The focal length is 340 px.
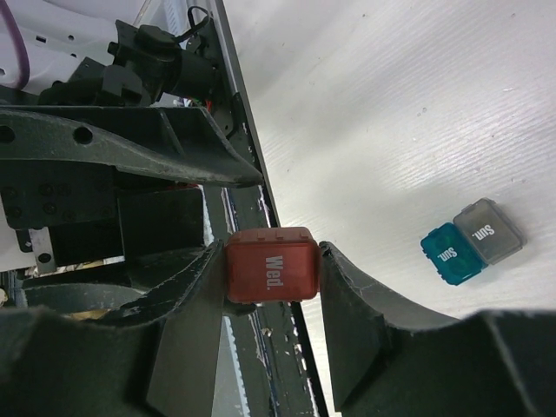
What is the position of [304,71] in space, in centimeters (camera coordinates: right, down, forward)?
(2.9, -15.2, 37.2)

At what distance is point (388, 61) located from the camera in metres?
0.300

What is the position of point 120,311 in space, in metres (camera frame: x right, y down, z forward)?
(-0.035, 0.023, 0.076)

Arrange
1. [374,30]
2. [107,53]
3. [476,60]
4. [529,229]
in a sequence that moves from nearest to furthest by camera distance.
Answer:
[529,229], [476,60], [374,30], [107,53]

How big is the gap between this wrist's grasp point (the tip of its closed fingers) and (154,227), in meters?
0.086

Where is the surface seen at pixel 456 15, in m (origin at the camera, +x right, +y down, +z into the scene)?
(0.138, -0.151, 0.260)

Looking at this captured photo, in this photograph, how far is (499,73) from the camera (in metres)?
0.239

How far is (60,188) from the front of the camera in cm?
16.6

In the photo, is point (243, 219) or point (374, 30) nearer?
point (374, 30)

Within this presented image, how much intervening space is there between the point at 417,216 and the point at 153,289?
0.239m

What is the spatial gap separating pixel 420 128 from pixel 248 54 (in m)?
0.265

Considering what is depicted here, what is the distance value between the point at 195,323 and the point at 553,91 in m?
0.261

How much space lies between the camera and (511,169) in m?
0.233

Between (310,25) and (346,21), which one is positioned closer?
(346,21)

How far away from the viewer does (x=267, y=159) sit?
412mm

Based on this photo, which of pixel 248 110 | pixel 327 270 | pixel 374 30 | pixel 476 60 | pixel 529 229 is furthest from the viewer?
pixel 248 110

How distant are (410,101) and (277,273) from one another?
22.0 centimetres

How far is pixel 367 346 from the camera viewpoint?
0.072 meters

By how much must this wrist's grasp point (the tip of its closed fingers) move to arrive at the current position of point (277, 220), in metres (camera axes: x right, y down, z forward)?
(0.001, -0.004, 0.248)

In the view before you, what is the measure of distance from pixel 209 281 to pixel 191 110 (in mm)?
110

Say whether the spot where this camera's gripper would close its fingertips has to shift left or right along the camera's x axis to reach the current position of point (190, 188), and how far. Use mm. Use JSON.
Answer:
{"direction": "left", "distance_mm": 51}

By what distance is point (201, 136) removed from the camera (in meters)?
0.181

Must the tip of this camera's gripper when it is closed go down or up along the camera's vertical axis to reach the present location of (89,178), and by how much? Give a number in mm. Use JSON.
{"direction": "up", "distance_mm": 33}

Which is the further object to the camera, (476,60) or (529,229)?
(476,60)

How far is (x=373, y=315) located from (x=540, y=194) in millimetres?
216

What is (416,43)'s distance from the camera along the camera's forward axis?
282 millimetres

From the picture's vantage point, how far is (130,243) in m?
0.193
